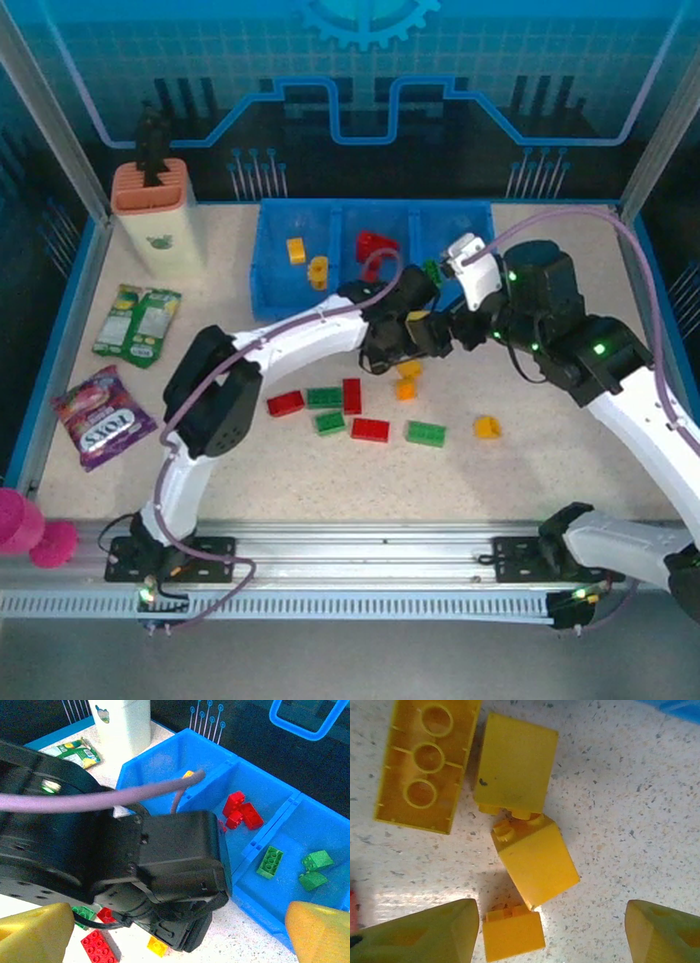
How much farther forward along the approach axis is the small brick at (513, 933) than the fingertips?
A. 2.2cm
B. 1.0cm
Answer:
A
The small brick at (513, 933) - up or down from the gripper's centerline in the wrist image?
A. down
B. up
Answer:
A
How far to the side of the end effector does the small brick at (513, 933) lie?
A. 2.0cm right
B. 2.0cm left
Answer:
B
